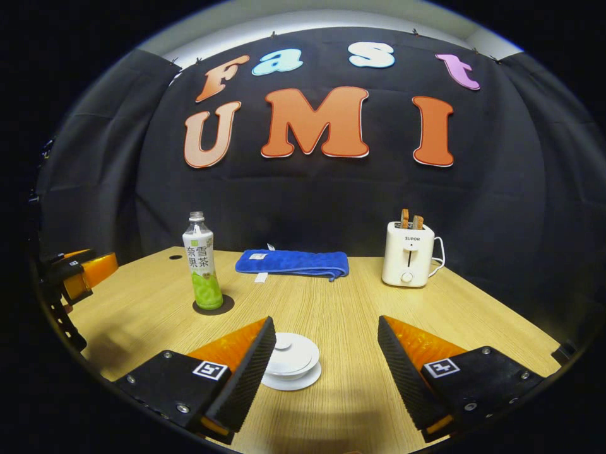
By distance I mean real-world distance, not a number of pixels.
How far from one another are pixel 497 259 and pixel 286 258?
2.671 ft

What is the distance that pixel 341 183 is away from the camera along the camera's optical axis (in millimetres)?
692

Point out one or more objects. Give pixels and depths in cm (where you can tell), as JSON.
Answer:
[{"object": "white toaster", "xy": [406, 253], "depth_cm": 45.5}, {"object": "coaster", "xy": [226, 306], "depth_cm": 37.4}, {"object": "folded blue towel", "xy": [293, 261], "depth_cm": 60.4}, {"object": "water bottle", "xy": [202, 263]}, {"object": "black cloth wall", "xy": [517, 207]}, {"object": "teacup", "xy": [292, 362], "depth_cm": 17.0}]

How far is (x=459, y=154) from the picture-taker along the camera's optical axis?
1.837 feet

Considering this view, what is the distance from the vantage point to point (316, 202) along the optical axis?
0.724 metres

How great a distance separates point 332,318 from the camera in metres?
0.347

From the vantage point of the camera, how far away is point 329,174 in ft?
2.269

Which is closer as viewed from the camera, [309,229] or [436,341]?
[436,341]

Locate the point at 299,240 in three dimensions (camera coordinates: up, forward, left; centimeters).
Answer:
(-5.8, 77.0, 1.4)

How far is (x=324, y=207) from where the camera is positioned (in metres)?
0.724

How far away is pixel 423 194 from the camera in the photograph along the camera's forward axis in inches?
25.22

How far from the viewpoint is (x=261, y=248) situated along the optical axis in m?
0.802

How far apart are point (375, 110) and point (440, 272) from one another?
0.697 m

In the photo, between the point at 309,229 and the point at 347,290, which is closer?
the point at 347,290

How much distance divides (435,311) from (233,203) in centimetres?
76.5

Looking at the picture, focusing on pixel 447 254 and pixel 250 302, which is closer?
pixel 250 302

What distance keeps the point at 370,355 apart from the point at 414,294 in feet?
0.879

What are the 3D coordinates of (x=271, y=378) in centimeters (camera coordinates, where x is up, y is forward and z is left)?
(-19.1, 16.7, 4.1)
